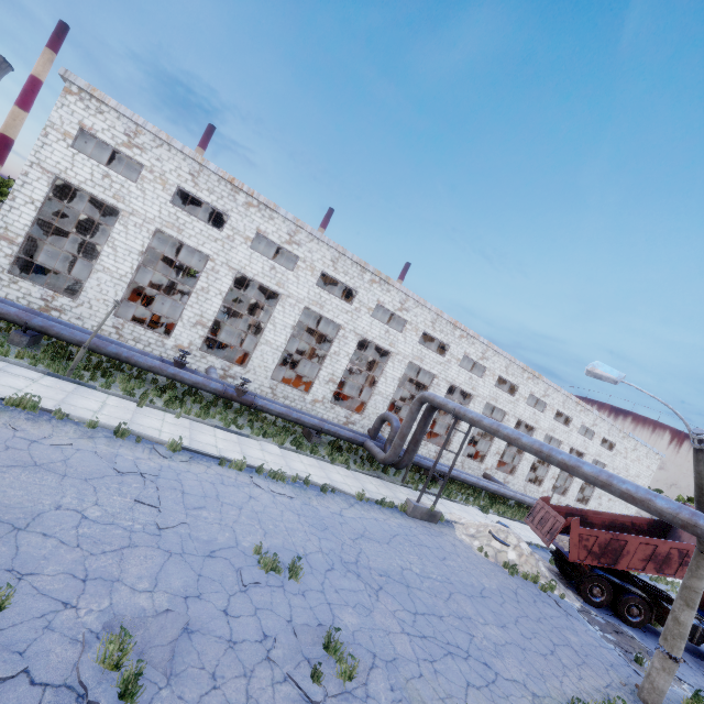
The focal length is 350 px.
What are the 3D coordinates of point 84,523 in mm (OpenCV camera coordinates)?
(-5175, 3305, 6801)

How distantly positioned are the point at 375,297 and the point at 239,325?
19.2m

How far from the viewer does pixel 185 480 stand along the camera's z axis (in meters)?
9.92

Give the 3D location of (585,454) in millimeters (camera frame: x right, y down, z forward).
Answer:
(24799, 10911, 37344)

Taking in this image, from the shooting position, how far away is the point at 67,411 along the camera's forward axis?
33.5 ft

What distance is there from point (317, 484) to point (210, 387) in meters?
6.94

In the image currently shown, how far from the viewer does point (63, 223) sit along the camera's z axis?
21.9m

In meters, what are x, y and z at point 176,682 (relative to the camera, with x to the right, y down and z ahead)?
(-2.42, 4.57, 4.86)

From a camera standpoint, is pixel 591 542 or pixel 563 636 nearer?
pixel 563 636

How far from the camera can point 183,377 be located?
52.7ft

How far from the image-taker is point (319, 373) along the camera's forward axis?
23.5 meters

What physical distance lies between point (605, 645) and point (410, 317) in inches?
750

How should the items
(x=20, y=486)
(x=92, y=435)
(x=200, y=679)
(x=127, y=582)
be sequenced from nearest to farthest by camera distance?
(x=200, y=679) → (x=127, y=582) → (x=20, y=486) → (x=92, y=435)

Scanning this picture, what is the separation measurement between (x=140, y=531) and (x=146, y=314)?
26789 mm

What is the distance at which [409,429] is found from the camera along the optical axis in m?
18.3

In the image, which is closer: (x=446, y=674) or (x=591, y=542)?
(x=446, y=674)

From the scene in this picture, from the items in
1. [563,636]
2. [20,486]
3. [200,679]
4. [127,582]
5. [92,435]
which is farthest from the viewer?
[563,636]

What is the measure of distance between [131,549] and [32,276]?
74.2 ft

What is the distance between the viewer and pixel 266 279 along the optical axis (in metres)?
21.2

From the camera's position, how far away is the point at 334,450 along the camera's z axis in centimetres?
1936

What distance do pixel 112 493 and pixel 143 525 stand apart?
1.23 m

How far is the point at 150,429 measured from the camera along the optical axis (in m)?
12.0

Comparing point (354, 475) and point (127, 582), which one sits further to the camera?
point (354, 475)
